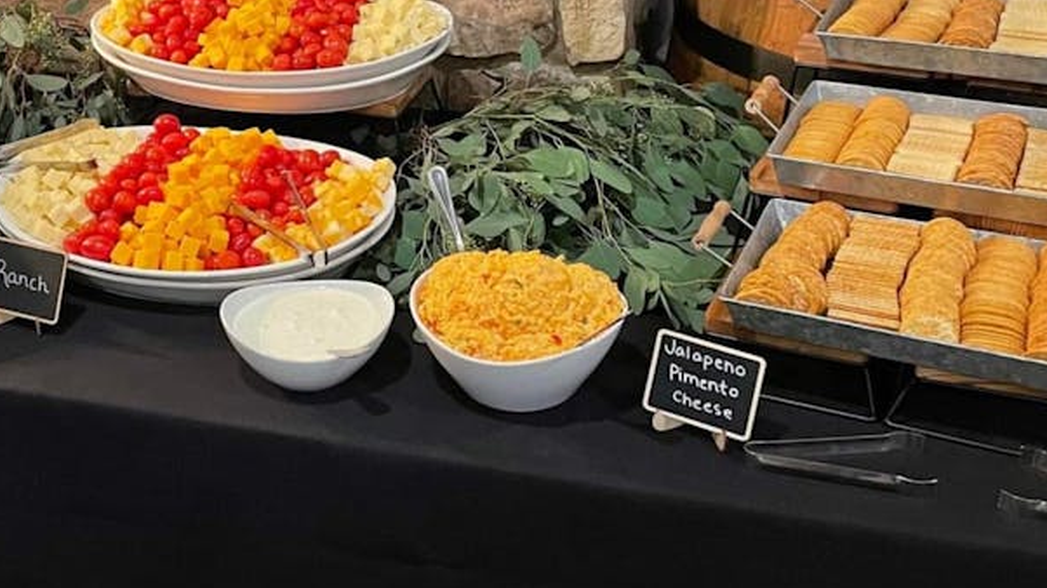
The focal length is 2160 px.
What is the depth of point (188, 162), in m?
2.429
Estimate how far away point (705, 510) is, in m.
2.124
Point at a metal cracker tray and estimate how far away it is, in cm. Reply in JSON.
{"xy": [903, 341], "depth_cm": 208.5}
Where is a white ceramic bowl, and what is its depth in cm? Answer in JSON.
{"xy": [519, 374], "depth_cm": 217.3}
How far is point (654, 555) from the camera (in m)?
2.165
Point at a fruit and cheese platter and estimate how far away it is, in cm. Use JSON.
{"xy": [193, 207], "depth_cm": 237.4}
